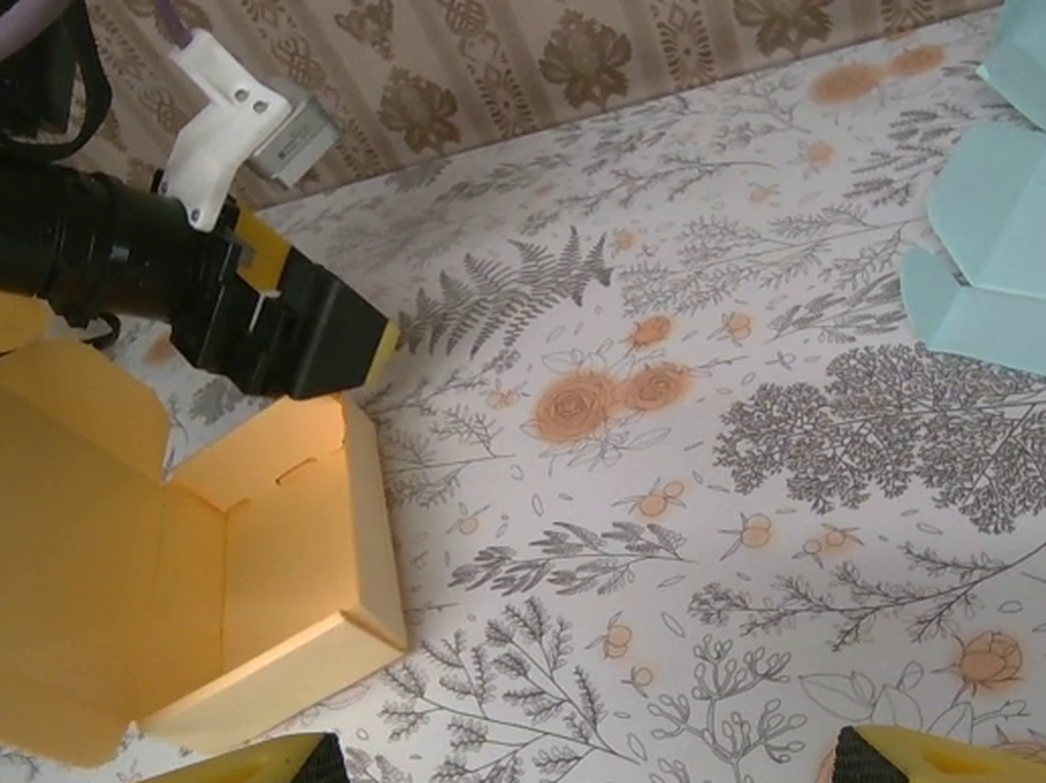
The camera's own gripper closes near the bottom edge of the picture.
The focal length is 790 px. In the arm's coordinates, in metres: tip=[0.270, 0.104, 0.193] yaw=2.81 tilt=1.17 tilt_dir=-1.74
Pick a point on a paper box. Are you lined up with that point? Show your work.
Paper box: pixel (197, 605)
Where the gripper would land, going straight down: below the picture
Error right in the picture: about -0.259 m
Error up in the picture: about 0.162 m
Picture right, in the arm's axes = (cos(yaw), sin(yaw)) = (cos(2.81), sin(2.81)) = (-0.946, 0.326)
Picture up, in the arm's axes = (-sin(yaw), cos(yaw)) = (-0.326, -0.946)
Move = error right * picture right + error up * picture up = -0.259 * (-0.946, 0.326) + 0.162 * (-0.326, -0.946) = (0.192, -0.238) m
Target = tip + move = (0.270, 0.104) + (0.192, -0.238) = (0.462, -0.134) m
Distance to move = sqrt(0.192^2 + (-0.238)^2) = 0.306 m
Lined up (within 0.02 m)? 0.306 >= 0.02, so no
